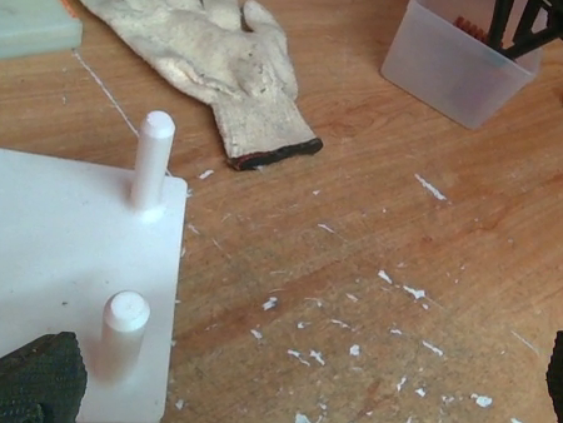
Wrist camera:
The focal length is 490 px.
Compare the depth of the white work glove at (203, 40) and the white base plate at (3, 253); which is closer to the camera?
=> The white base plate.
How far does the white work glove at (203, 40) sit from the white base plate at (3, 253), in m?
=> It's about 0.192 m.
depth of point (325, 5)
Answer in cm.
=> It's 43.8 cm away.
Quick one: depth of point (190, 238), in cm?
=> About 25.9 cm.
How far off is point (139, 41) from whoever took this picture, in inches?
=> Somewhere near 12.4 in.
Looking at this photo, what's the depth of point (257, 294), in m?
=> Close to 0.253 m.
